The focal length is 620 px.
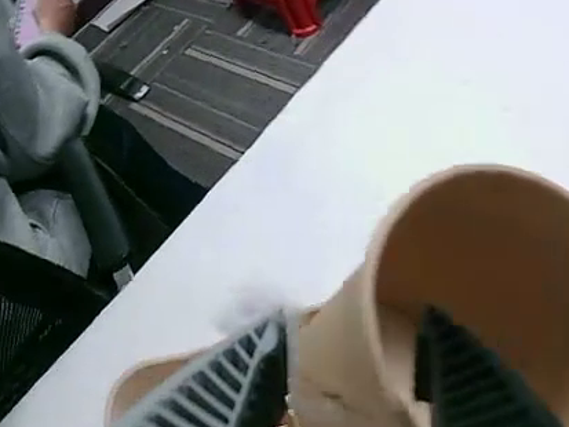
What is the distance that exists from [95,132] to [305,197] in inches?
23.78

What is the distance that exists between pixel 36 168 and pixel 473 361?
0.772 meters

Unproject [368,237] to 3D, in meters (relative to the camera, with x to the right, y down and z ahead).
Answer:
(0.057, 0.016, 0.421)

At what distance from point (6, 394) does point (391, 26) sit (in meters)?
0.483

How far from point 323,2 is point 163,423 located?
180.3 centimetres

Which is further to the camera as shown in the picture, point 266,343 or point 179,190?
point 179,190

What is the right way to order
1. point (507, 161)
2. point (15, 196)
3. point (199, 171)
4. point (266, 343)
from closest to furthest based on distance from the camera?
point (266, 343) → point (507, 161) → point (15, 196) → point (199, 171)

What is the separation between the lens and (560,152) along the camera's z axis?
403 millimetres

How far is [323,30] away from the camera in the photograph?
1.701 metres

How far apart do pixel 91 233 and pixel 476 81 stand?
439 millimetres

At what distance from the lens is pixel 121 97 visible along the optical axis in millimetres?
1881

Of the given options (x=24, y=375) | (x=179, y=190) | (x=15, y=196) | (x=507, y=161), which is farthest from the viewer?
(x=179, y=190)

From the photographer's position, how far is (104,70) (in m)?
1.963

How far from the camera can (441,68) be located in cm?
48.4

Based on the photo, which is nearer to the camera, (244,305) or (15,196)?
(244,305)

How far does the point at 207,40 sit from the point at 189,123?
335 millimetres

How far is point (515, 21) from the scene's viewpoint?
0.481 metres

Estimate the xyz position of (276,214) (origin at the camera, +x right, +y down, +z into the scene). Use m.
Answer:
(-0.006, 0.001, 0.462)

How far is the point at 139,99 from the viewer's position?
1.837 metres

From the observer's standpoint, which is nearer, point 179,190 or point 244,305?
point 244,305

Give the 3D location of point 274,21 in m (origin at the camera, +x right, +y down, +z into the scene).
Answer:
(-0.027, -0.556, 1.809)

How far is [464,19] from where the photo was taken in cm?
50.3

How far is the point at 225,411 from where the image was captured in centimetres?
10.1
